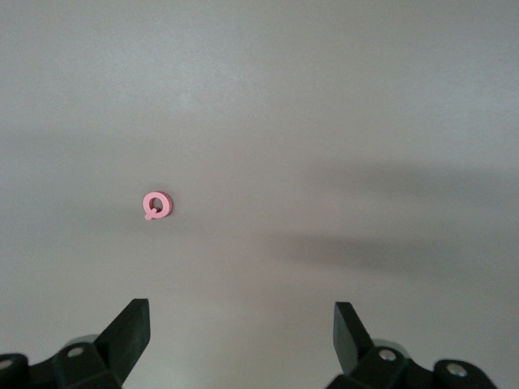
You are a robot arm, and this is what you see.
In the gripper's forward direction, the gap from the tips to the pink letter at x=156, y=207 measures 8.3 inches.
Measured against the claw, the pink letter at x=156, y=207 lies left.
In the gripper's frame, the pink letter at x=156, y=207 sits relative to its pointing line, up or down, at 1.3 inches up.
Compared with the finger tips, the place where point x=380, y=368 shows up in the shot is lower.
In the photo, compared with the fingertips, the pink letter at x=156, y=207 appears higher.
